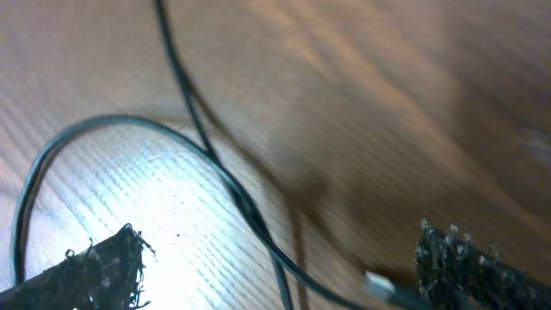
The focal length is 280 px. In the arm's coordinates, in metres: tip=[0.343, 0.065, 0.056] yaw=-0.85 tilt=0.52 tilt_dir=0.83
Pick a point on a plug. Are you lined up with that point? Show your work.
Plug: pixel (374, 280)
Spot straight below the gripper: (280, 224)
Offset right in the picture ~ 0.053 m
Offset up in the picture ~ -0.031 m
Picture right, in the arm's axes = (cos(yaw), sin(yaw)) = (cos(-0.85), sin(-0.85)) = (0.660, -0.751)
Picture up, in the arm's axes = (-sin(yaw), cos(yaw)) = (0.751, 0.660)
Move = offset right * picture right + offset up * picture up = 0.053 * (0.660, -0.751) + (-0.031) * (0.751, 0.660) = (0.012, -0.060) m
Target = tip + move = (0.343, 0.065) + (0.012, -0.060) = (0.355, 0.005) m
Distance to move = sqrt(0.012**2 + (-0.060)**2) = 0.061 m
Lined up (within 0.02 m)? 0.061 >= 0.02, so no
